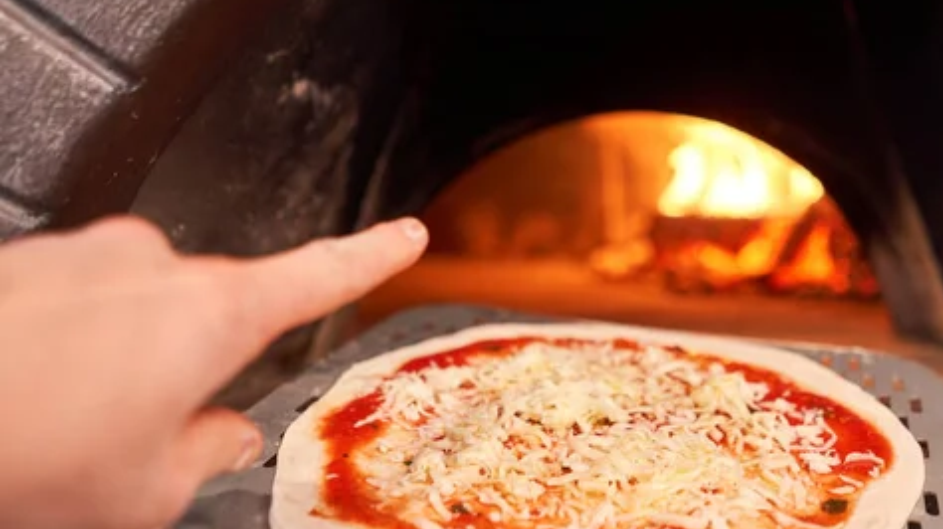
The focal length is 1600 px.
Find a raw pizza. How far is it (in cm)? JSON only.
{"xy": [593, 486], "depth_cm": 77.3}
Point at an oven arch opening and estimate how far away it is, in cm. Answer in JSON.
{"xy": [645, 235], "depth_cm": 160.8}
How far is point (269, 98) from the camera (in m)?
1.00
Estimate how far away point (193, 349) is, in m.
0.59
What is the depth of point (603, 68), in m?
1.20
